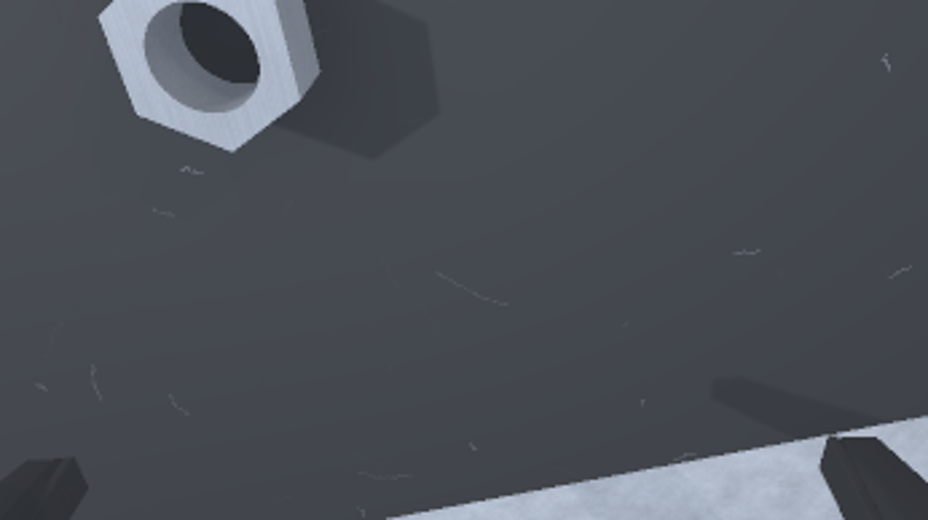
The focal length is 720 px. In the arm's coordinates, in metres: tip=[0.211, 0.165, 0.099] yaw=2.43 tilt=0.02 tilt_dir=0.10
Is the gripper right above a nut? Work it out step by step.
Nut: at (172, 68)
Spot straight below the gripper: (475, 208)
Offset right in the image ≈ -0.057 m
Offset up in the image ≈ 0.037 m
Image right, in the arm's axes = (cos(yaw), sin(yaw)) = (cos(2.43), sin(2.43)) = (-0.757, 0.653)
Image up, in the arm's axes = (-sin(yaw), cos(yaw)) = (-0.653, -0.757)
Move = offset right × image right + offset up × image up = -0.057 × (-0.757, 0.653) + 0.037 × (-0.653, -0.757) = (0.019, -0.065) m
Goal = tip + move = (0.211, 0.165) + (0.019, -0.065) = (0.230, 0.100) m
Distance to move = √(0.019² + (-0.065)²) = 0.068 m
Lined up (within 0.02 m)? 0.068 ≥ 0.02, so no
